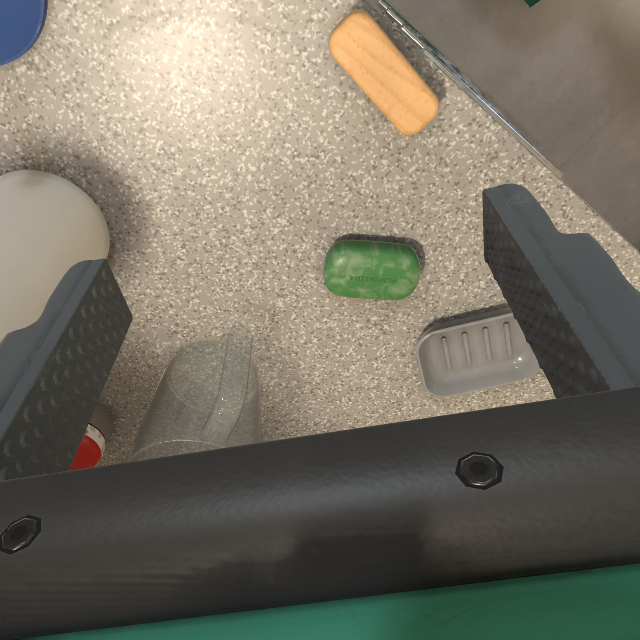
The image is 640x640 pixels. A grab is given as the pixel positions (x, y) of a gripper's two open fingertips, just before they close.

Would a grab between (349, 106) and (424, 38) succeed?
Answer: Yes

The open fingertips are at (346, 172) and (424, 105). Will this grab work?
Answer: No

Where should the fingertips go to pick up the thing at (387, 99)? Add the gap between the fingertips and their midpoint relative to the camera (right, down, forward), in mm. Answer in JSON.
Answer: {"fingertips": [[353, 97], [411, 38]], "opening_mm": 58, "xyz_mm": [46, -188, 430]}

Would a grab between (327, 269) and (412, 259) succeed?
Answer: No

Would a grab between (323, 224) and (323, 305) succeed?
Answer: No

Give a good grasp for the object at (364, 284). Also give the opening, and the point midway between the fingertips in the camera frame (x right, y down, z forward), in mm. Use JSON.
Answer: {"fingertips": [[364, 300], [375, 227]], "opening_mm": 77, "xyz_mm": [46, -50, 527]}

